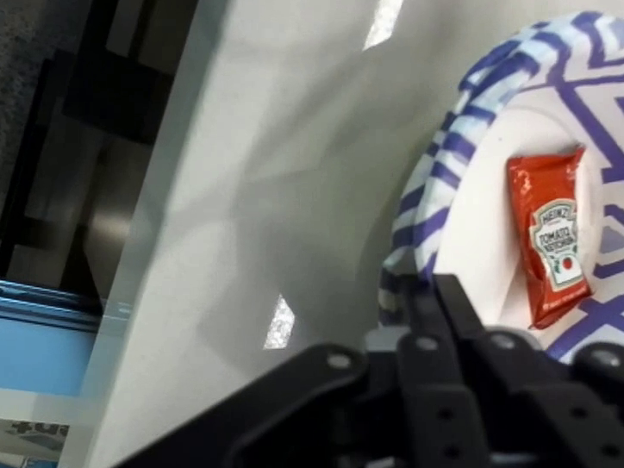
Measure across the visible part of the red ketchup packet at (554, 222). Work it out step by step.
True size: about 5.9 cm
Opposite edges: (544, 156), (568, 310)
Size in the image = sqrt((568 - 544)^2 + (310 - 156)^2) = 156 px
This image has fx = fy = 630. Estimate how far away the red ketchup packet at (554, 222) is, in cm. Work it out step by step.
Distance = focal length * true size / size in the image = 630 * 5.9 / 156 = 23.8 cm
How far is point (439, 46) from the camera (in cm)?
21.0
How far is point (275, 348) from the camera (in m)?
0.21
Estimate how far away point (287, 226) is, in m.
0.20
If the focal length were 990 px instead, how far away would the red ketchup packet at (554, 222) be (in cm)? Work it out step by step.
Distance = focal length * true size / size in the image = 990 * 5.9 / 156 = 37.4 cm
